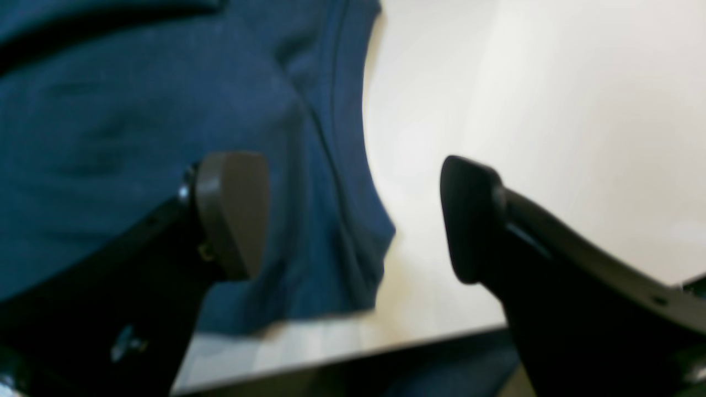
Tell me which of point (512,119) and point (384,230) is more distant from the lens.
point (512,119)
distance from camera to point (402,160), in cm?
19.4 centimetres
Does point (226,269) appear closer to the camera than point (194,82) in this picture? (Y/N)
Y
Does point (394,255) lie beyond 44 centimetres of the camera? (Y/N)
N
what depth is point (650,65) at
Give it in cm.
25.4 centimetres
